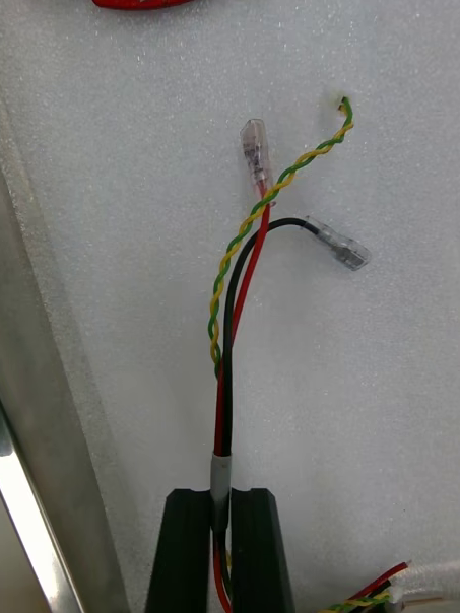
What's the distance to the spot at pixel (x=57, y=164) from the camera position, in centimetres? The camera is 11.5 cm from the spot at pixel (x=57, y=164).
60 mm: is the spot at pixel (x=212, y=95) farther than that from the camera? yes
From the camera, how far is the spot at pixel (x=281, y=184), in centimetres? That's 11.4 cm.
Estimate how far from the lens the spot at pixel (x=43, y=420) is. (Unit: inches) The spot at pixel (x=43, y=420) sits about 4.7 in away.
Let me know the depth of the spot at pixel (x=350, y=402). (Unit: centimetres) I'd say 13.4 cm.
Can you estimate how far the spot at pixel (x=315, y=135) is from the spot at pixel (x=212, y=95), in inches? About 1.2 in, straight-line.
